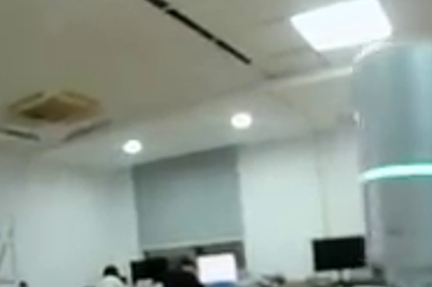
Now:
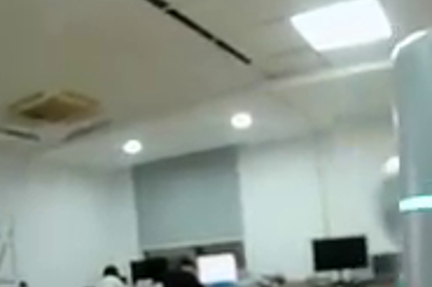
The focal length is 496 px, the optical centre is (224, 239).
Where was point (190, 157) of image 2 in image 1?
[190, 157]
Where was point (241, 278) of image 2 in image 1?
[241, 278]
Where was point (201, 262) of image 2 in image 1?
[202, 262]
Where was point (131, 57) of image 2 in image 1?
[131, 57]
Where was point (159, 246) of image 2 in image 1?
[159, 246]
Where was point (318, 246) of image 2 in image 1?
[318, 246]
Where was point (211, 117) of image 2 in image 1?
[211, 117]
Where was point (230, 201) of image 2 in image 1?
[229, 201]
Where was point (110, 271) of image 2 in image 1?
[110, 271]
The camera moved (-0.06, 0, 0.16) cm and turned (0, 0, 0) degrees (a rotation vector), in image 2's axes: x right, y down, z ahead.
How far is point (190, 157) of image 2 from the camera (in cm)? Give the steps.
Same point in image 1: (190, 157)
Lens distortion: small
With the camera's turn undone = (190, 157) rotated by (0, 0, 0) degrees = (190, 157)
Shift in x = 190 - 190 = 0 px, too small to triangulate
Depth by eye ≈ 608.4 cm
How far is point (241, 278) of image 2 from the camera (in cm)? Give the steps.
Same point in image 1: (241, 278)
Lens distortion: small
With the camera's turn undone = (241, 278) rotated by (0, 0, 0) degrees = (241, 278)
Shift in x = 241 - 241 = 0 px, too small to triangulate
Depth by eye ≈ 586.0 cm
